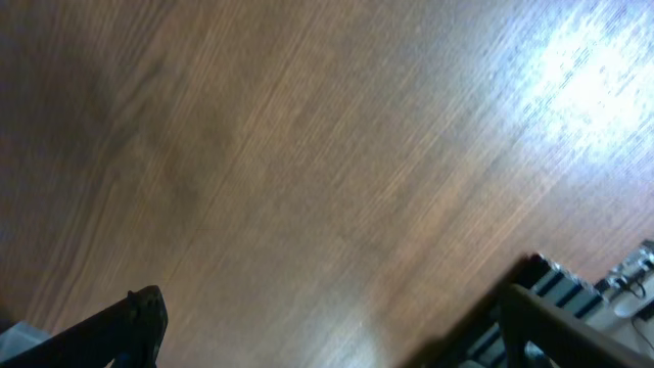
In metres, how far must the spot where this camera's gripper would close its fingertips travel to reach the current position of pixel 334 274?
0.196

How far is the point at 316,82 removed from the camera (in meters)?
0.229

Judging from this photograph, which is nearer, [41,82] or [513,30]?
[513,30]

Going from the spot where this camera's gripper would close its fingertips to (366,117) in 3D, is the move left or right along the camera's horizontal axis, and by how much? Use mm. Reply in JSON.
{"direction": "right", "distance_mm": 30}

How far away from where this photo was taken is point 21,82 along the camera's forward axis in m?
0.239

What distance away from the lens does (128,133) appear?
249mm

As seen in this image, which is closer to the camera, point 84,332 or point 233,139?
point 84,332

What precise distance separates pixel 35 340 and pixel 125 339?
0.350 metres

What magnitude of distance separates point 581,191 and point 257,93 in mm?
253

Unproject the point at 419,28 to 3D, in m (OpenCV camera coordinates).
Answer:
(0.062, -0.100, 0.214)

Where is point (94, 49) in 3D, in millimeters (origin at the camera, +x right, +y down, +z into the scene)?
(-160, -93, 228)

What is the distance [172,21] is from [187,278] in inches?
8.19

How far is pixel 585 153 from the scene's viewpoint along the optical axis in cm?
23.8

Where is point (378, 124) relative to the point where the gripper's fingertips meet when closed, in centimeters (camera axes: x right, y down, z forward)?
(3.9, -7.7, 14.3)

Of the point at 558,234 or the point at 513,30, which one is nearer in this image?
the point at 513,30

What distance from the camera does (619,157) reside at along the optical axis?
0.781 feet

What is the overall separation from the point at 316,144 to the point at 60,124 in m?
0.195

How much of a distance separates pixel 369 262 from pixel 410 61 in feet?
0.525

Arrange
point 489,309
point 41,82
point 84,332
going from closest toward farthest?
point 84,332, point 41,82, point 489,309

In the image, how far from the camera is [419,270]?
11.05 inches

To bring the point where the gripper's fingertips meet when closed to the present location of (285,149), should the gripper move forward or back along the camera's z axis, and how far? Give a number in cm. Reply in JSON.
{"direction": "forward", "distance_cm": 15.3}

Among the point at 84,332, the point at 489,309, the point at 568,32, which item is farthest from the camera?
the point at 489,309

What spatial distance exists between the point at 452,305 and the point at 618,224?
0.472ft

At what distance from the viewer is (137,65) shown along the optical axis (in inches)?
9.08

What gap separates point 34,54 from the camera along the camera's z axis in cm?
23.2

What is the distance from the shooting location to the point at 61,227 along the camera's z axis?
282mm

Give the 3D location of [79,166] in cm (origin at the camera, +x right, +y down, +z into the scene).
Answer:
(-19.4, -1.3, 26.0)
